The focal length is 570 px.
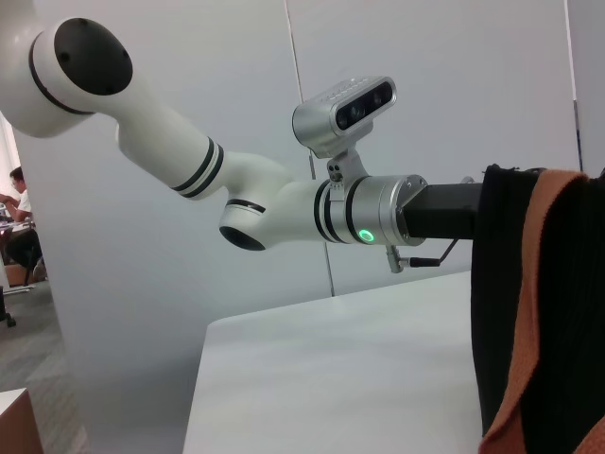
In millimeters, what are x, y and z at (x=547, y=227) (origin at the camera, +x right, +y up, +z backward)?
(119, 0, -286)

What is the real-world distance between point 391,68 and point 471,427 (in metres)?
0.54

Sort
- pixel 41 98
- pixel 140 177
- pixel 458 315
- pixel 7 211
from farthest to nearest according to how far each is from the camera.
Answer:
pixel 7 211, pixel 140 177, pixel 458 315, pixel 41 98

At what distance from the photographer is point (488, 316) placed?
32.5cm

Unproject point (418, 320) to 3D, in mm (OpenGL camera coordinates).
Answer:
(132, -111, -695)

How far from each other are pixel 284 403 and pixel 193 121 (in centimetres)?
43.2

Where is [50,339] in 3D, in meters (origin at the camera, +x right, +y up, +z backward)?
(-1.246, -0.534, -2.786)

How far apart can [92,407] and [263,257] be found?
1.097ft

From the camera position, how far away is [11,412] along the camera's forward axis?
107.0 cm

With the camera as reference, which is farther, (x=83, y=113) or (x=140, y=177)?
(x=140, y=177)

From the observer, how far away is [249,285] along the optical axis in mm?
850

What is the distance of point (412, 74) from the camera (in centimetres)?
82.7

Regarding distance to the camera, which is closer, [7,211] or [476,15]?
[476,15]

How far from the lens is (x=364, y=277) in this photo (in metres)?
0.87

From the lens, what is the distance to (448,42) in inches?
32.49

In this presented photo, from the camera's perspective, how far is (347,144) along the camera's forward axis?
47.3cm

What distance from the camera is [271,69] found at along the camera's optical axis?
802 millimetres

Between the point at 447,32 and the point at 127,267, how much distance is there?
568 mm

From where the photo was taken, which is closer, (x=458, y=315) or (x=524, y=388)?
(x=524, y=388)

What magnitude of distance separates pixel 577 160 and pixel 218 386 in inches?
24.93

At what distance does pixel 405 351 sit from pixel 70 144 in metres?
0.53

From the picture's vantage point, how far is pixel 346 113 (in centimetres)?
45.0

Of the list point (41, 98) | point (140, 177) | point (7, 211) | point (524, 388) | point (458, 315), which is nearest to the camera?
point (524, 388)
